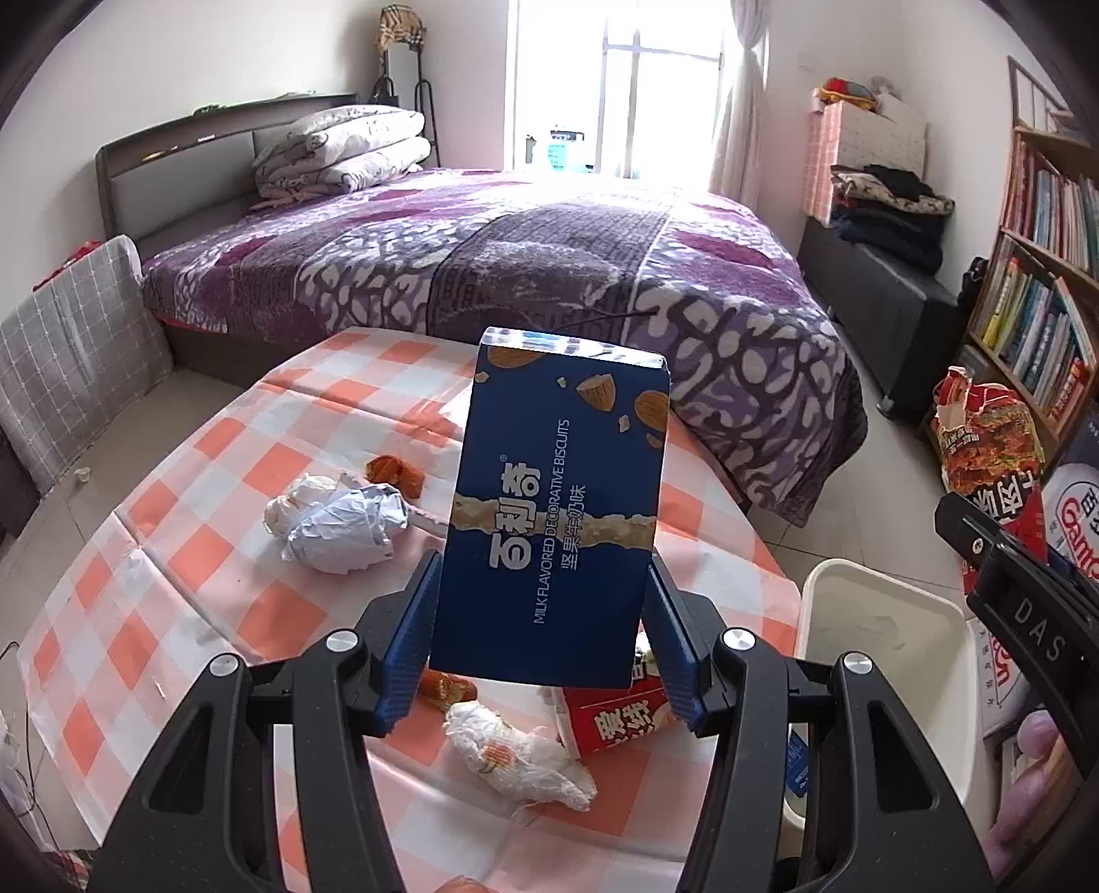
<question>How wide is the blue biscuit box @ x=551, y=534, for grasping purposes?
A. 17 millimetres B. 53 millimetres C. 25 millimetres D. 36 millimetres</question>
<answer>B.</answer>
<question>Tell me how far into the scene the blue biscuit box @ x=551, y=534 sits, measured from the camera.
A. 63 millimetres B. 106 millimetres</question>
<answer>B.</answer>
